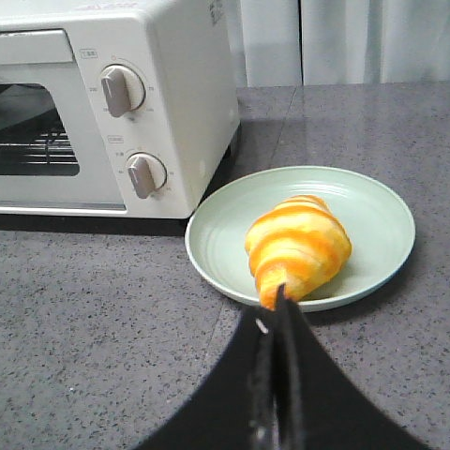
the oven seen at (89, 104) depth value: 0.371 m
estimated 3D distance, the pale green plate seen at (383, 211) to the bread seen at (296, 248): 0.134 m
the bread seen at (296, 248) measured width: 0.079 m
